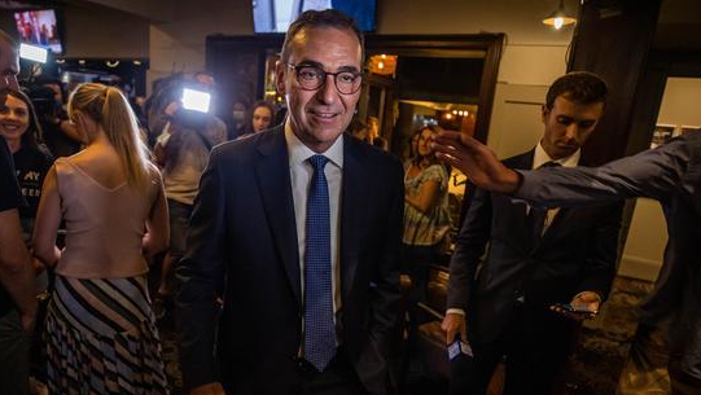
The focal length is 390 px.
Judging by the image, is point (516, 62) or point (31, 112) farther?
point (516, 62)

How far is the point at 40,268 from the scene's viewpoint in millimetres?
1867

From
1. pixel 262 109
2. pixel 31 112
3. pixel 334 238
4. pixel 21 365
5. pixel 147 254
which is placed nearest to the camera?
pixel 334 238

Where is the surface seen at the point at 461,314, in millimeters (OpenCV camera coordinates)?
(509, 539, 1824)

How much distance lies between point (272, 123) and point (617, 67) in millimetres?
2802

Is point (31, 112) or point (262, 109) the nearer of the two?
point (31, 112)

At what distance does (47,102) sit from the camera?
3.54m

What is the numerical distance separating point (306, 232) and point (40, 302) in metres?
2.26

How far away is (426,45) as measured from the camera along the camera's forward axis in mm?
4628

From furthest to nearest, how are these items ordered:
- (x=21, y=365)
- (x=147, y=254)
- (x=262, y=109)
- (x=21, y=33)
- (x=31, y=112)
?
(x=21, y=33), (x=262, y=109), (x=31, y=112), (x=147, y=254), (x=21, y=365)

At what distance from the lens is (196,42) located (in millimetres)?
6149

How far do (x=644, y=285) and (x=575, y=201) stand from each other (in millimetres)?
5821

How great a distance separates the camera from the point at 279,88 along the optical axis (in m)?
1.25

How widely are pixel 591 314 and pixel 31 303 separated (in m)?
2.25

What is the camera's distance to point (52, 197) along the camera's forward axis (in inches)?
61.1

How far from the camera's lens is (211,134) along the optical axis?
3.60 m

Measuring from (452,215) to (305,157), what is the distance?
14.2 feet

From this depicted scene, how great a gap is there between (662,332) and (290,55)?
1.75 meters

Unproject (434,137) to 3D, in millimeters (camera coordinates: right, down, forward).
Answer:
(254, -181, 1214)

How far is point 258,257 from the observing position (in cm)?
112

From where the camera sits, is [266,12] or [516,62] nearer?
[516,62]

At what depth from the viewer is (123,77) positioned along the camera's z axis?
9.86 metres

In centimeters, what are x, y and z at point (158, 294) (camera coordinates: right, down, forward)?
(-179, 91, 350)
